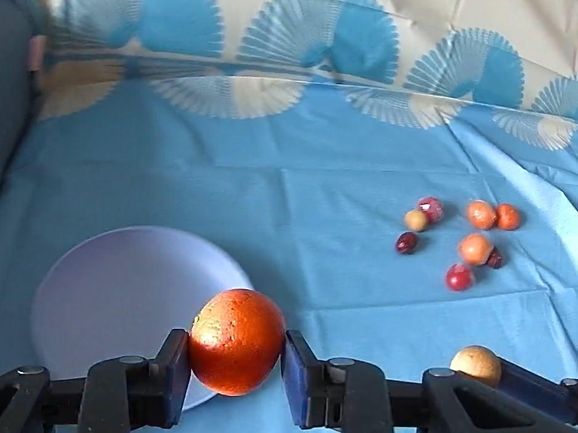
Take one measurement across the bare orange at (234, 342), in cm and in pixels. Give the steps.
Physical size ≈ 3.3 cm
Edge pixels: (210, 387), (260, 294)
Size in pixels = √((260 - 210)² + (387 - 294)²) = 106 px
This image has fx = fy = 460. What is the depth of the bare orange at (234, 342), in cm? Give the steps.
Depth = focal length · physical size / size in pixels = 460 · 3.3 / 106 = 14.3 cm
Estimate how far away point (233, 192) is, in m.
0.543
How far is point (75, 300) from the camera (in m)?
0.399
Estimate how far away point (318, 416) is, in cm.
10.2
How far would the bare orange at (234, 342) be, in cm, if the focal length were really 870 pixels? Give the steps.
Depth = focal length · physical size / size in pixels = 870 · 3.3 / 106 = 27.1 cm
